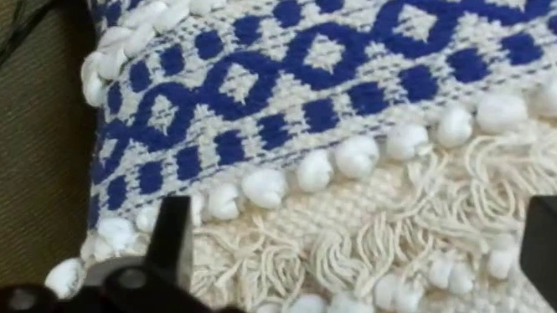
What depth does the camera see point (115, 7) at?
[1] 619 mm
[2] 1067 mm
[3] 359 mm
[3]

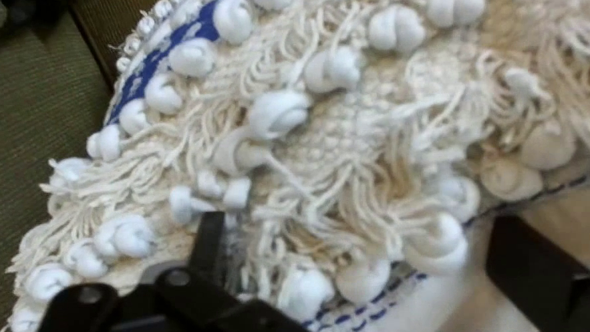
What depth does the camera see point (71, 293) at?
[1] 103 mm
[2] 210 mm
[1]

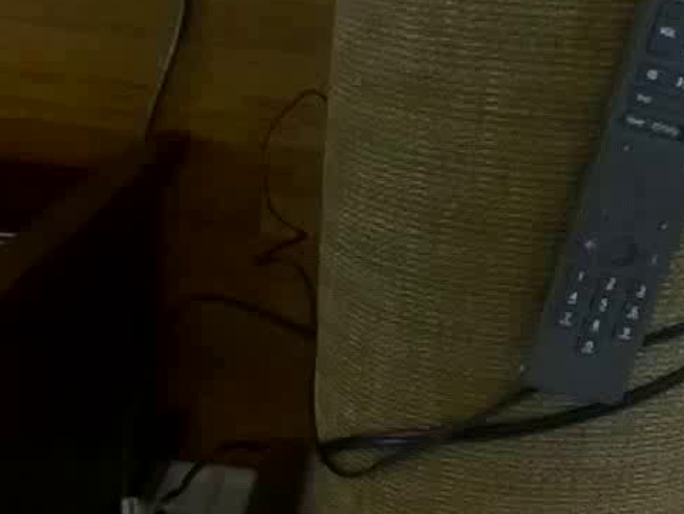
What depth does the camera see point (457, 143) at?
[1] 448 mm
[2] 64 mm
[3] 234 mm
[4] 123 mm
[1]

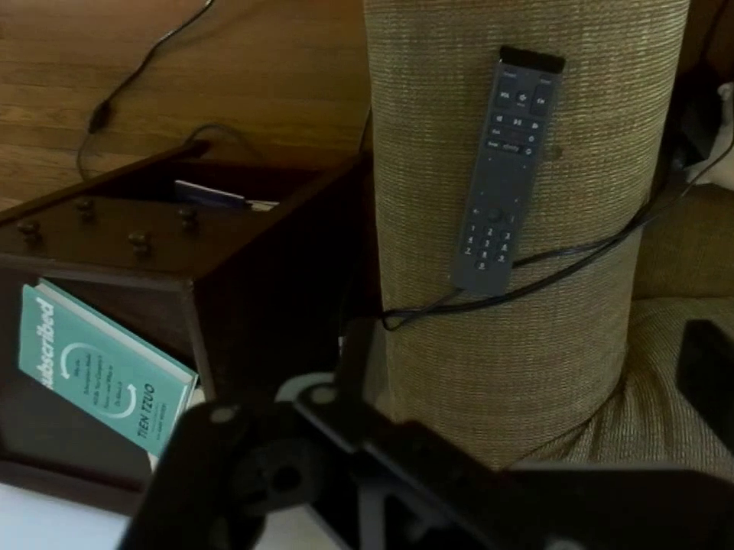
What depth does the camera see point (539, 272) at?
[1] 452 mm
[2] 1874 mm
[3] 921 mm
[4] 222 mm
[1]

